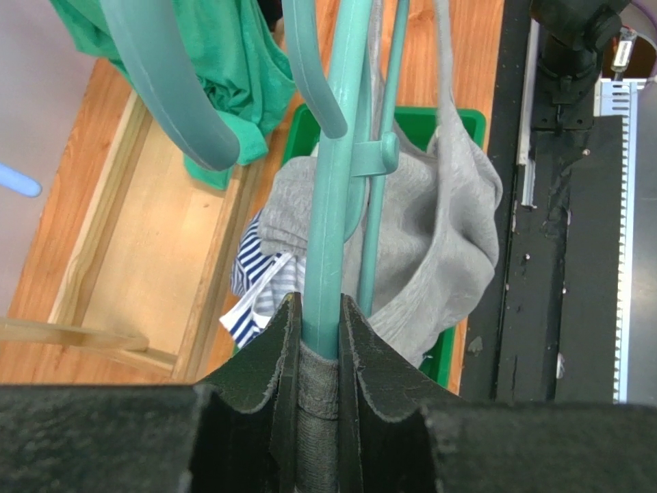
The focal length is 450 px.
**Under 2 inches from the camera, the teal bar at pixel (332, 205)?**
no

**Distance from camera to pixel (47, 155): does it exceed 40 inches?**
no

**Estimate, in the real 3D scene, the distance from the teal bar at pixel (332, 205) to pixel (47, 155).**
about 31.4 inches

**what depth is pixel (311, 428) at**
about 4.5 inches

